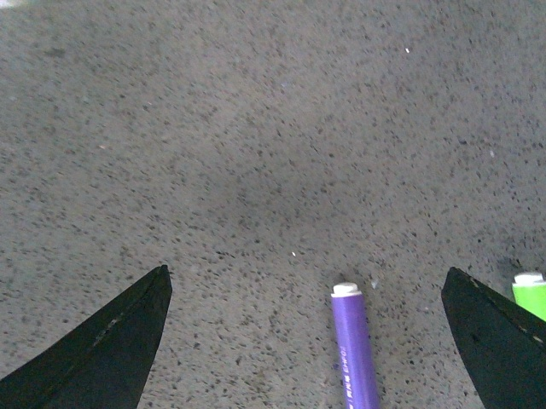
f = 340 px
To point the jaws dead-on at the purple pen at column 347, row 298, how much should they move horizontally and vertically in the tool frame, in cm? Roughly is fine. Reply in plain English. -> The sideways and vertical offset from the gripper's axis to the purple pen at column 347, row 298 is 3 centimeters right and 5 centimeters down.
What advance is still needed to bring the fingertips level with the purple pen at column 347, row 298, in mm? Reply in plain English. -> The approach depth from the fingertips to the purple pen at column 347, row 298 is about 43 millimeters.
